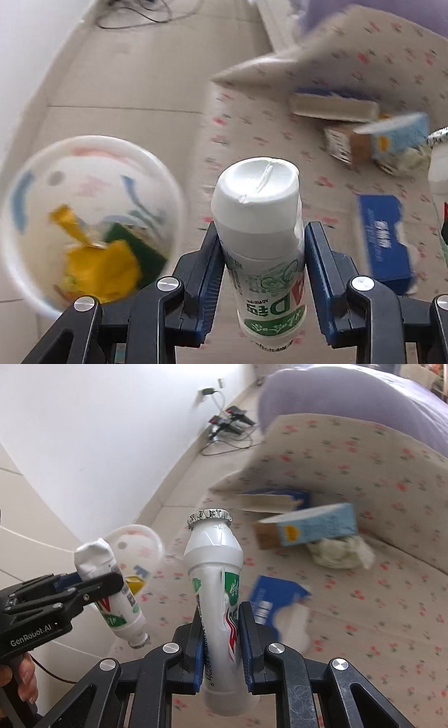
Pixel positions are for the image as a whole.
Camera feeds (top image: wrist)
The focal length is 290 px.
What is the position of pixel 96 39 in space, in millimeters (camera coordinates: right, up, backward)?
(-480, 491, -865)

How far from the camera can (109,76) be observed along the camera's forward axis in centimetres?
78.1

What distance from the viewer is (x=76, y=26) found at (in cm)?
75.2

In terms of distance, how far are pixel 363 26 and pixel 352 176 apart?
174mm

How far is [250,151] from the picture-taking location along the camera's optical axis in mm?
292

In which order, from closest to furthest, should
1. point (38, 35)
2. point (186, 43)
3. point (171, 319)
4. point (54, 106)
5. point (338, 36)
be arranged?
1. point (171, 319)
2. point (338, 36)
3. point (38, 35)
4. point (54, 106)
5. point (186, 43)

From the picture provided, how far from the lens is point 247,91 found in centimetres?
33.9

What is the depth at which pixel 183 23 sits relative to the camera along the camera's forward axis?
1012 millimetres

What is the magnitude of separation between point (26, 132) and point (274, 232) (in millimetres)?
714

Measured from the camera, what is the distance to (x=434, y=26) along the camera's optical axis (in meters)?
0.237

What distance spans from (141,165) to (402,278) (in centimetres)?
27.7

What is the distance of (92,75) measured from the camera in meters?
0.772

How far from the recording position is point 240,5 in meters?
1.185

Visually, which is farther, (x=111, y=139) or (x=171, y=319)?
(x=111, y=139)

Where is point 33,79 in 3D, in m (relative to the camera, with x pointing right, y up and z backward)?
(-0.494, 0.239, -0.572)

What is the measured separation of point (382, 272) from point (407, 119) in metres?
0.172
